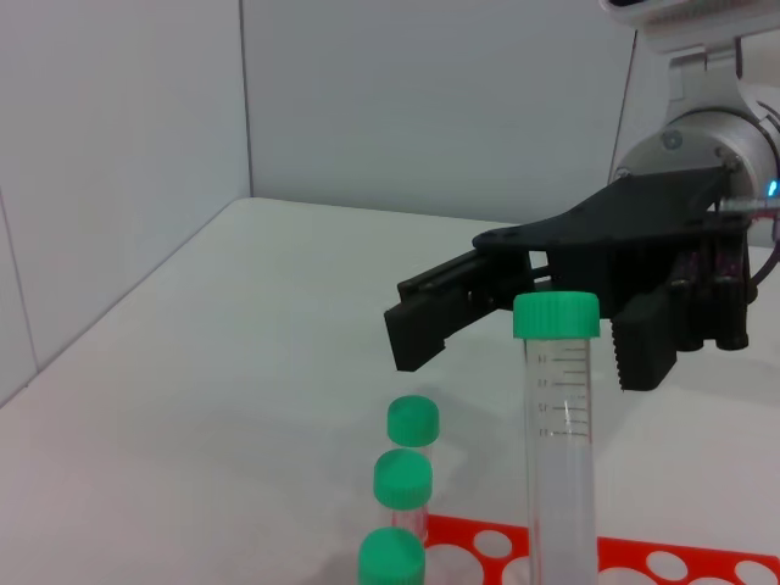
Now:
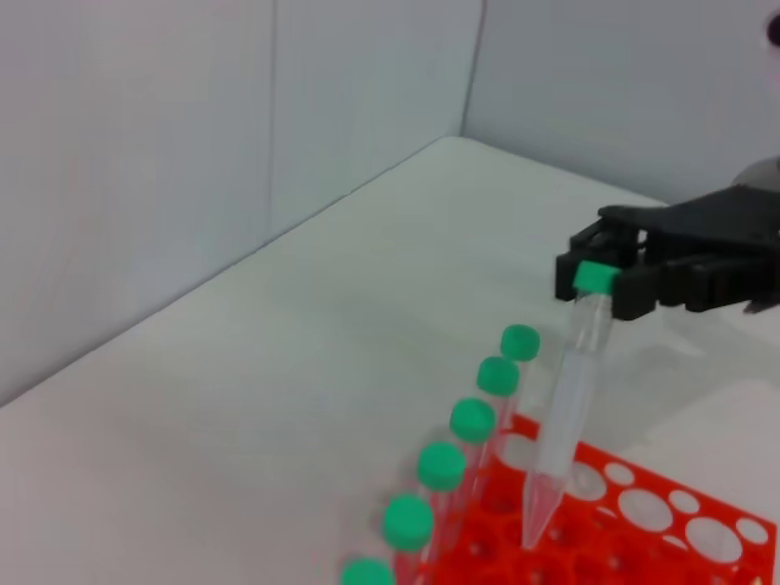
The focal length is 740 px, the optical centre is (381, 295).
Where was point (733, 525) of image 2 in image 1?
[733, 576]
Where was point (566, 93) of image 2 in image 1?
[354, 128]
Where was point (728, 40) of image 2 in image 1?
[504, 40]
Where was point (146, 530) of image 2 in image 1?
out of view
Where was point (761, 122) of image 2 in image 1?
[557, 117]
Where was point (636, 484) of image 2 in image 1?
[604, 564]
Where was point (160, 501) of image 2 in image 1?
out of view
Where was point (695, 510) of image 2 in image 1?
[683, 573]
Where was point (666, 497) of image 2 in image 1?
[644, 568]
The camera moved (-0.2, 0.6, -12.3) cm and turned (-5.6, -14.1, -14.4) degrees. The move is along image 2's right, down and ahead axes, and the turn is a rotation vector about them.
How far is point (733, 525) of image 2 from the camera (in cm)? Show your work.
Match in image 1: (733, 576)
Lens distortion: small
Without the rotation = (733, 576) rotated by (5.6, 14.1, 14.4) degrees = (881, 642)
Shift in x = 881 - 733 = 148 px
Pixels from centre = 881 - 381 = 500 px
Depth = (focal length * move right - pixels from centre * move ahead) / shift = (740 * (-0.2) - 500 * (-12.3)) / 148 = (-148 - (-6150)) / 148 = 6002 / 148 = 40.6 cm
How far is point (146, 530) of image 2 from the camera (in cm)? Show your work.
Match in image 1: out of view, so can't triangulate
Estimated depth ~ 41.1 cm
